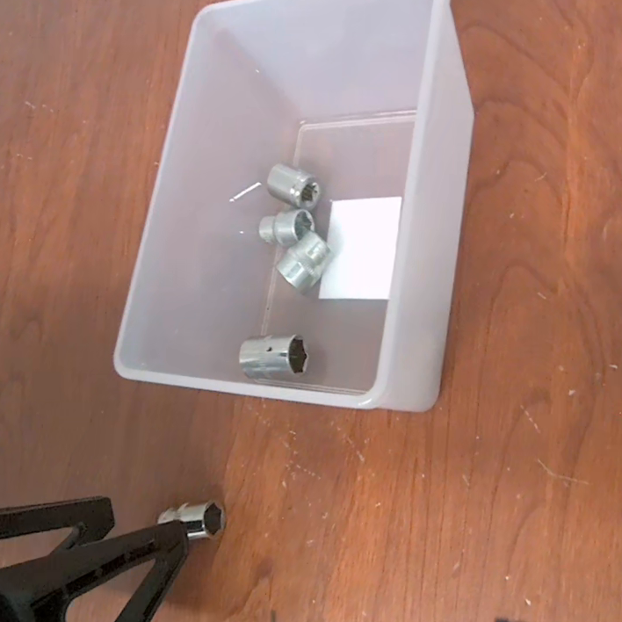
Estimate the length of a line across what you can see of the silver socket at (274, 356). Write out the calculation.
True size ≈ 2.9 cm
Endpoints: (239, 358), (305, 356)
Size in pixels = √((305 − 239)² + (358 − 356)²) = 66 px
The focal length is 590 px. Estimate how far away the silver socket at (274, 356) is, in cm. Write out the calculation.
Depth = focal length × true size ÷ size in pixels = 590 × 2.9 ÷ 66 = 25.9 cm
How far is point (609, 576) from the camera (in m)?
0.203
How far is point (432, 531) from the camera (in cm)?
22.9
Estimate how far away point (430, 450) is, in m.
0.238
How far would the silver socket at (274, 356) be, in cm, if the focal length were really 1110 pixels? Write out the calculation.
Depth = focal length × true size ÷ size in pixels = 1110 × 2.9 ÷ 66 = 48.8 cm
